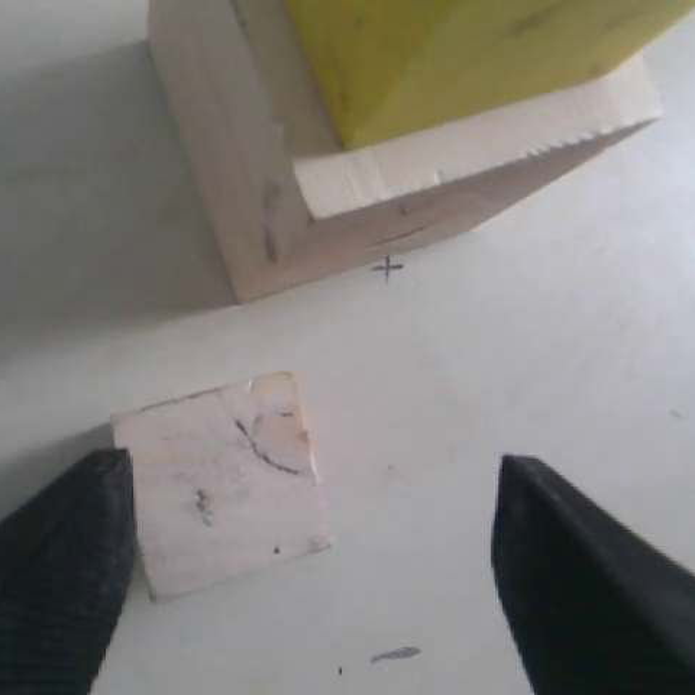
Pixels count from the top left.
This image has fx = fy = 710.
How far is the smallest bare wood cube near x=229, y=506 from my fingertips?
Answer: About 3.6 centimetres.
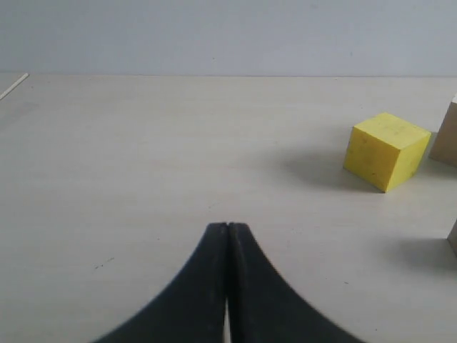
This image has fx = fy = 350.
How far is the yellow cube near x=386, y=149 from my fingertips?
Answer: About 30.8 centimetres.
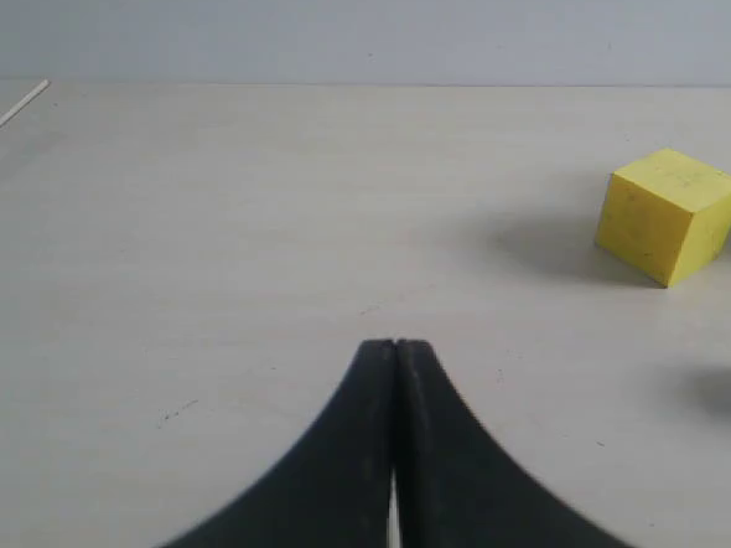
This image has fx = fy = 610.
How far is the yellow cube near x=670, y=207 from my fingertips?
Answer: About 30.7 centimetres.
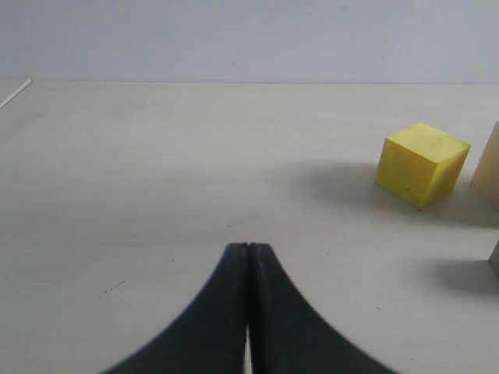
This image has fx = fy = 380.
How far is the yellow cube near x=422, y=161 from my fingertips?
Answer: About 30.8 centimetres.
